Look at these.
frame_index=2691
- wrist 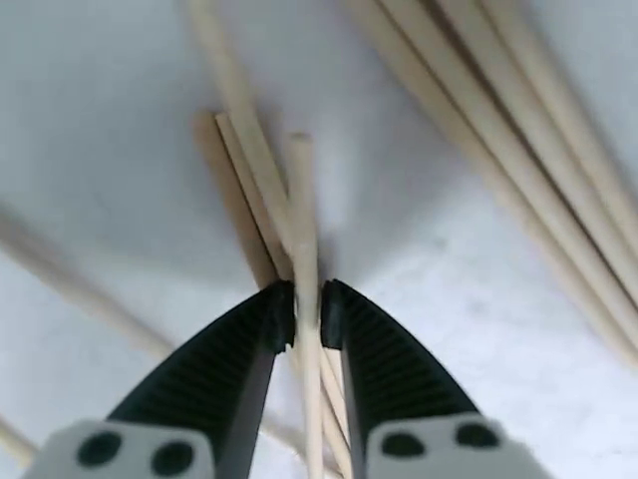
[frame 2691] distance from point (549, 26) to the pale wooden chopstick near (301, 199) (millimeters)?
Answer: 59
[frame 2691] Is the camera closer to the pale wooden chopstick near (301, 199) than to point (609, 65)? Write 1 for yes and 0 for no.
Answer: 0
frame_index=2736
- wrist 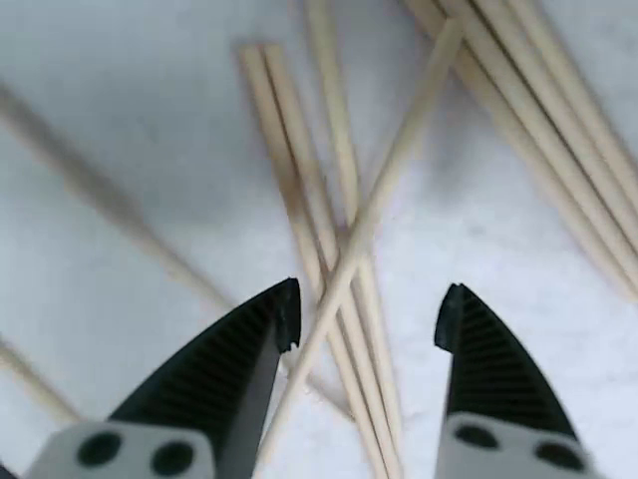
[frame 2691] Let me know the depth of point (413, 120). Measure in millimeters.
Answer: 91
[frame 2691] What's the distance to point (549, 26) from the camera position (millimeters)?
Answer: 79
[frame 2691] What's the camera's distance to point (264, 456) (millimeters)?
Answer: 171
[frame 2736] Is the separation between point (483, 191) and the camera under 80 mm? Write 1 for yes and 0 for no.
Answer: 0
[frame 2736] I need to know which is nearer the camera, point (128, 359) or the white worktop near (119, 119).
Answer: white worktop near (119, 119)
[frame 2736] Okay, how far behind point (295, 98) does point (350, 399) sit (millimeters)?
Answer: 48
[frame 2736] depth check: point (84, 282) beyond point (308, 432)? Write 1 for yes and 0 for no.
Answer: 0
